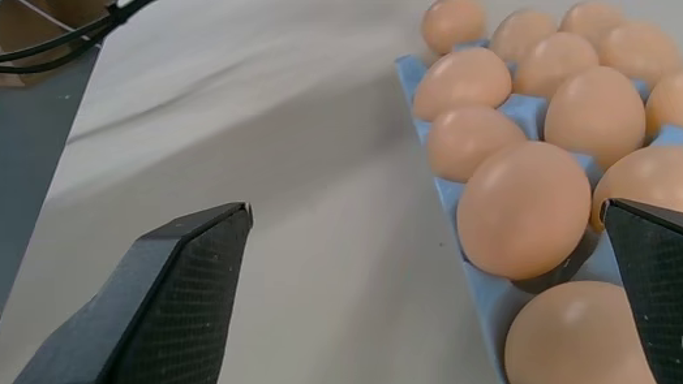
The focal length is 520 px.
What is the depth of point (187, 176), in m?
0.294
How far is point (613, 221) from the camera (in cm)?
10.2
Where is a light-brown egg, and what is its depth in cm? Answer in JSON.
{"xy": [597, 108], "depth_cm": 20.9}
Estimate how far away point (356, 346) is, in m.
0.186
